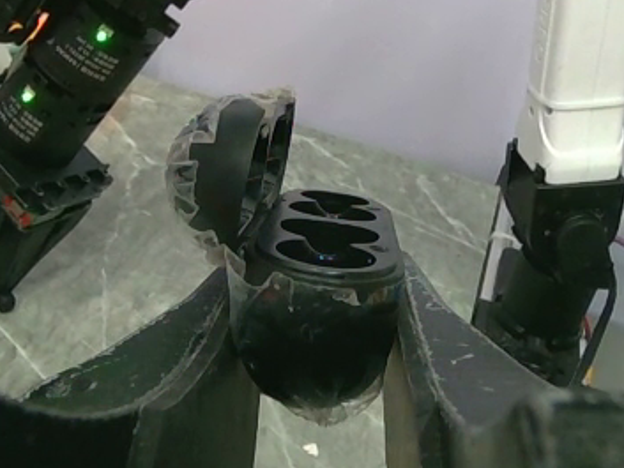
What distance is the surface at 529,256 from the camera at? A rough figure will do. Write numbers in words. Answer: forty-eight centimetres
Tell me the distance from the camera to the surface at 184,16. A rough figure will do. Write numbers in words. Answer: eighty-two centimetres
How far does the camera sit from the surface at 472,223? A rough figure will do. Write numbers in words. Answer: sixty-seven centimetres
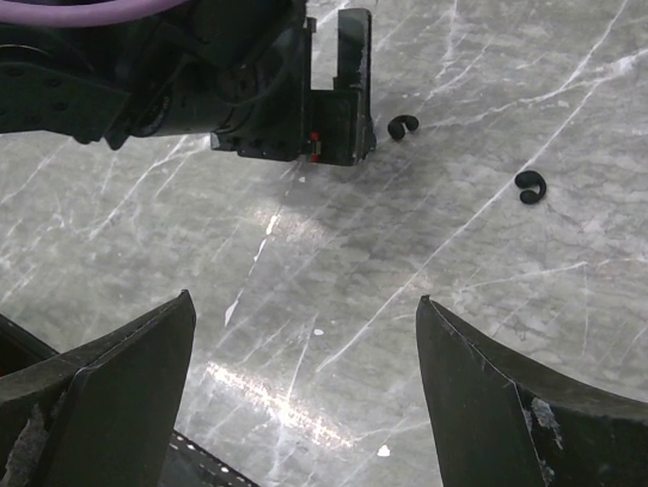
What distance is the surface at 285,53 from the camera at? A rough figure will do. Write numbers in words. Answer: twenty-nine centimetres
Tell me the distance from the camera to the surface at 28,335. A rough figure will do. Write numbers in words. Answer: forty-nine centimetres
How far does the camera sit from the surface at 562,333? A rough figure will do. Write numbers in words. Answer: thirty-four centimetres
